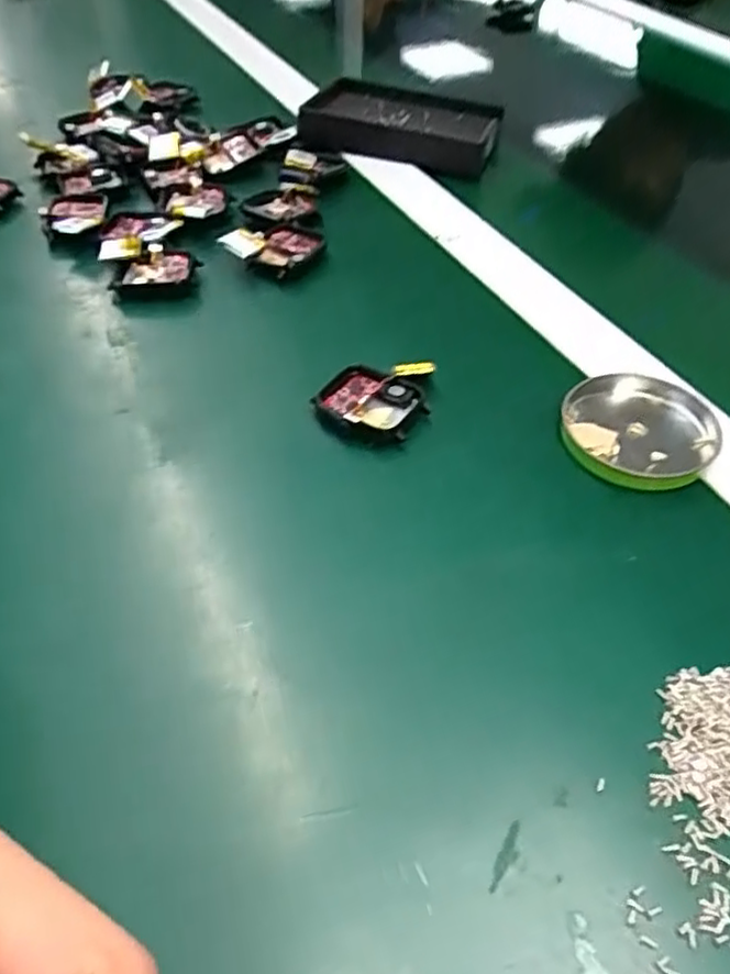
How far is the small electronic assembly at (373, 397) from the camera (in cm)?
32.8
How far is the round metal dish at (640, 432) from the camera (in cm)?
32.2
